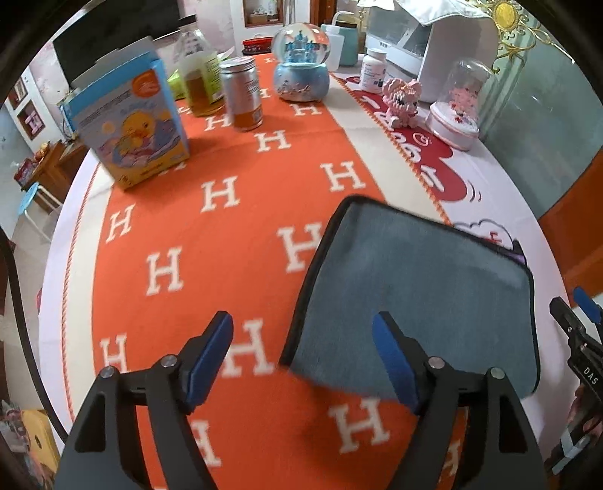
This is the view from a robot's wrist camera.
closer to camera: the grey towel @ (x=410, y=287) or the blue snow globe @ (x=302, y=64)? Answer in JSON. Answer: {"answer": "grey towel"}
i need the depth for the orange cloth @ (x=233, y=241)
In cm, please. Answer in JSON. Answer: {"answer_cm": 22.7}
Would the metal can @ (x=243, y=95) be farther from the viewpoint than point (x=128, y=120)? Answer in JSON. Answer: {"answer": true}
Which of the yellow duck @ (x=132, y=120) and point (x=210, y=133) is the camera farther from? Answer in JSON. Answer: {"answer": "point (x=210, y=133)"}
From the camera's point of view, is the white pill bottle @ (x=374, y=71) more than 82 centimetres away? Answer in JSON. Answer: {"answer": false}
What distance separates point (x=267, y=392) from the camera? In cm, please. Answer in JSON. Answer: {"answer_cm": 16.7}
